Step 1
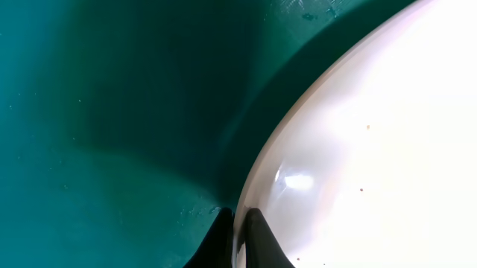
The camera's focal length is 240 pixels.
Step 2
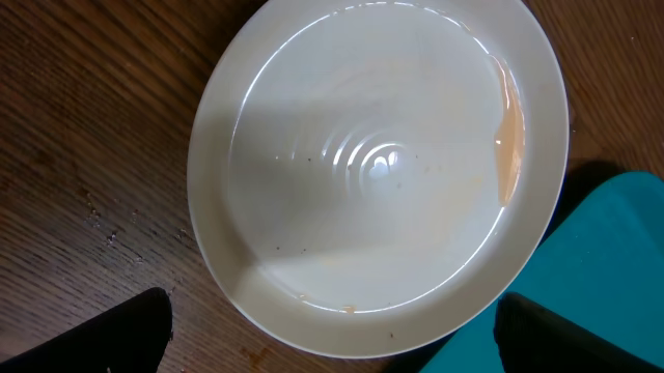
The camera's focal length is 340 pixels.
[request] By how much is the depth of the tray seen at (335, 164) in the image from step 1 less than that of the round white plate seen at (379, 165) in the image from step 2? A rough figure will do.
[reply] 8 centimeters
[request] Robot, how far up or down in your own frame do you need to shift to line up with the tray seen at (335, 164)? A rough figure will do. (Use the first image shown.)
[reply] up: 2 centimeters
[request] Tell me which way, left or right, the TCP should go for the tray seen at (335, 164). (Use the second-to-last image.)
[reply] right
